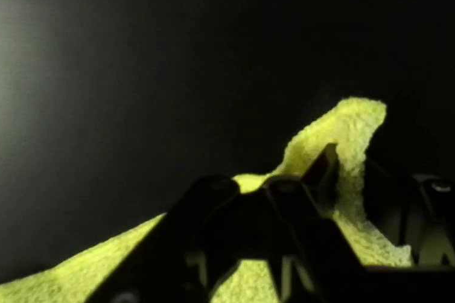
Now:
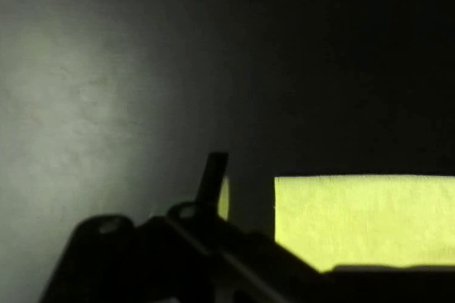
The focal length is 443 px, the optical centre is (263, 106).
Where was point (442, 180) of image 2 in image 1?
out of view
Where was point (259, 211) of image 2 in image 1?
out of view
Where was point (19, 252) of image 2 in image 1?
out of view
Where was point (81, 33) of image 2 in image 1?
out of view
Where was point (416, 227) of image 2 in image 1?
out of view
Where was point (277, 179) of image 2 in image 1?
out of view
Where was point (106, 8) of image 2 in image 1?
out of view
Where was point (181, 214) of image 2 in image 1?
on the gripper
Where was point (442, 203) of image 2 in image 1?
out of view
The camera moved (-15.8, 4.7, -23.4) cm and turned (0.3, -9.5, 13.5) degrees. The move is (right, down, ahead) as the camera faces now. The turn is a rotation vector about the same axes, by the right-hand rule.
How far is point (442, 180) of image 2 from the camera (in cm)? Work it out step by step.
Match in image 1: out of view, so can't triangulate
Depth ≈ 43.2 cm
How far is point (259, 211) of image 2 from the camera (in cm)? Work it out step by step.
Match in image 1: out of view, so can't triangulate
Depth ≈ 47.1 cm
